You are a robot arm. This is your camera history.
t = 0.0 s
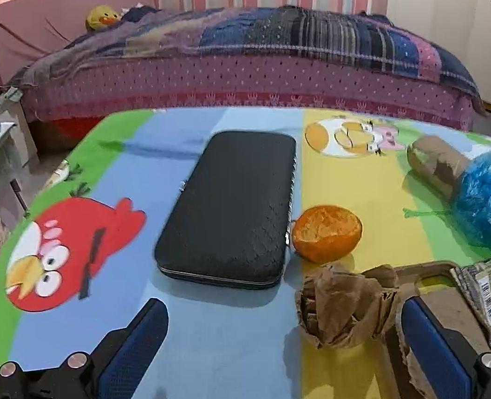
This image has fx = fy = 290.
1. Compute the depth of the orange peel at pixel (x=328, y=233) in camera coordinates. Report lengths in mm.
160
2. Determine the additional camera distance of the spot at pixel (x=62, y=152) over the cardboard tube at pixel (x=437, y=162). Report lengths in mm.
1145
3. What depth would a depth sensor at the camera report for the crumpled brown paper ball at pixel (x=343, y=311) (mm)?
108
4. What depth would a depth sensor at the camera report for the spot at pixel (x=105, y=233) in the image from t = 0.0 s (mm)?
201
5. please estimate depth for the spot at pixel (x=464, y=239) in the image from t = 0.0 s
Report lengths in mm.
174
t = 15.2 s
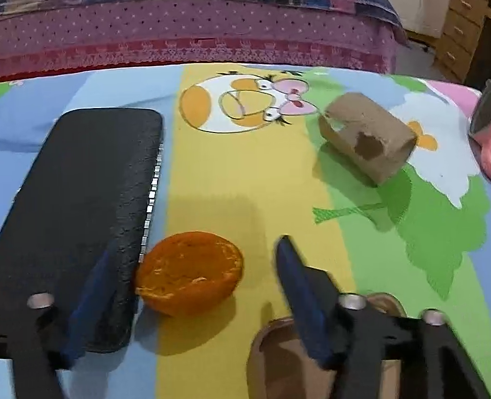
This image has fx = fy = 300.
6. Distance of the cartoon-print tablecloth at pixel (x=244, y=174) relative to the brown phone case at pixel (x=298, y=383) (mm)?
121
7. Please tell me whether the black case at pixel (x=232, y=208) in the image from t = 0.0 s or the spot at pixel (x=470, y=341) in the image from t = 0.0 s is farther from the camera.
black case at pixel (x=232, y=208) in the image from t = 0.0 s
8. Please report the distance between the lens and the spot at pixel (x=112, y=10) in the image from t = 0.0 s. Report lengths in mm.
1707
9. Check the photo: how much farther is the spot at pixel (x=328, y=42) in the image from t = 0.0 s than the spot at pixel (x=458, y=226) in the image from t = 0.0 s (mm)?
636
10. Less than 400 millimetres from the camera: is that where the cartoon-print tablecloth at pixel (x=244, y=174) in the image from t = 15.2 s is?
Yep.
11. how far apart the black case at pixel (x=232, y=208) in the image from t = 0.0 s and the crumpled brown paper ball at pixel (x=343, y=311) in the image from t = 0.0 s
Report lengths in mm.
104
